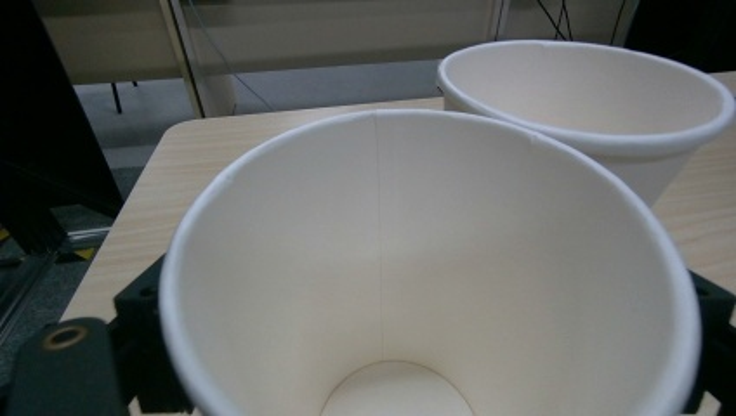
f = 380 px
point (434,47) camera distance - 1513mm
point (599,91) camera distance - 151mm
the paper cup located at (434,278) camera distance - 126mm
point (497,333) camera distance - 111mm
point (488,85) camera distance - 157mm
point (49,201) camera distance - 1070mm
